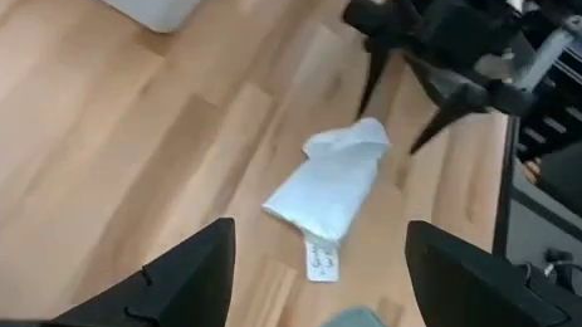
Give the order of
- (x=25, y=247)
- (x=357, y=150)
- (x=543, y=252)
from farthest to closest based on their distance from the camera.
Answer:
(x=543, y=252) → (x=357, y=150) → (x=25, y=247)

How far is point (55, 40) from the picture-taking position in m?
0.393

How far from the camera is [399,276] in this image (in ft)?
1.461

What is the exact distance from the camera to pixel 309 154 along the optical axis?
45.7 centimetres

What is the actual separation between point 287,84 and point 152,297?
43.7 cm

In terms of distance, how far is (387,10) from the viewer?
14.62 inches

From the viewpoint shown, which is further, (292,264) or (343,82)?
(343,82)

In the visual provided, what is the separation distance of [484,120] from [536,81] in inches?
4.10

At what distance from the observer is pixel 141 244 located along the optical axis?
354 mm

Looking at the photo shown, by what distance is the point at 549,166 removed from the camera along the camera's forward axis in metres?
2.102

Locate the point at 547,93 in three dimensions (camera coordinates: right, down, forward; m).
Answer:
(0.466, -0.127, 0.746)

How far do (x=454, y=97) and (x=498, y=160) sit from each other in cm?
25.2

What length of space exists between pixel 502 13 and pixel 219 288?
36.3 centimetres

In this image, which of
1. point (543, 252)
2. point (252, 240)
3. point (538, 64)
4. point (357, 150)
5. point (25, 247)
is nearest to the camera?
point (25, 247)

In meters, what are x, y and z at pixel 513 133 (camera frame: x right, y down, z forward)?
(0.336, -0.044, 0.619)

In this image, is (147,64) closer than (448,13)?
No

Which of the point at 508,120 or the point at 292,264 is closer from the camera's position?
the point at 292,264

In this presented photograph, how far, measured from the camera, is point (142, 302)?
6.1 centimetres

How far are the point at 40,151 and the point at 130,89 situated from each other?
10.1 cm

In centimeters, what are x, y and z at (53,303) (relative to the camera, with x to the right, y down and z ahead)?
(-18.7, 11.0, 31.2)

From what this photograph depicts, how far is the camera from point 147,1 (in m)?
0.397

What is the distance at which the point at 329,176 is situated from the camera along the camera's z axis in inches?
17.87

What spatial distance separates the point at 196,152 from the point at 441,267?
1.141 feet
